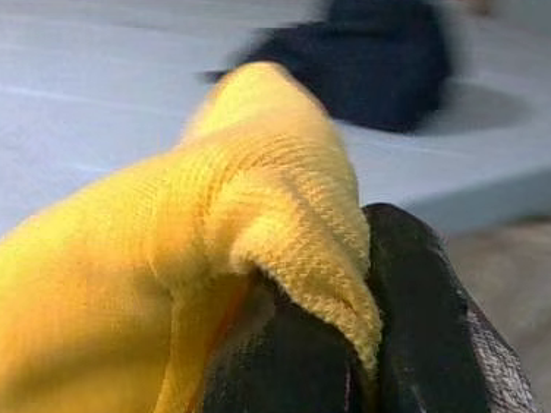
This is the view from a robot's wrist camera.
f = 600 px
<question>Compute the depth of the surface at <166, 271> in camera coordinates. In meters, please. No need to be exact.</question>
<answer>0.08 meters</answer>
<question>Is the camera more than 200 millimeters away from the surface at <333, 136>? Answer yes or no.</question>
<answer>no</answer>
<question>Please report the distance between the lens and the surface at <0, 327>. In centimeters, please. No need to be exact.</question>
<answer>9 centimeters</answer>
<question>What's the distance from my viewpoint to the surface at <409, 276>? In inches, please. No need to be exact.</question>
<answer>3 inches</answer>
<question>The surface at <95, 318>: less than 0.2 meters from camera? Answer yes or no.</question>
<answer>yes</answer>
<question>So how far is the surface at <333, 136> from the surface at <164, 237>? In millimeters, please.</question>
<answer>26 millimeters</answer>
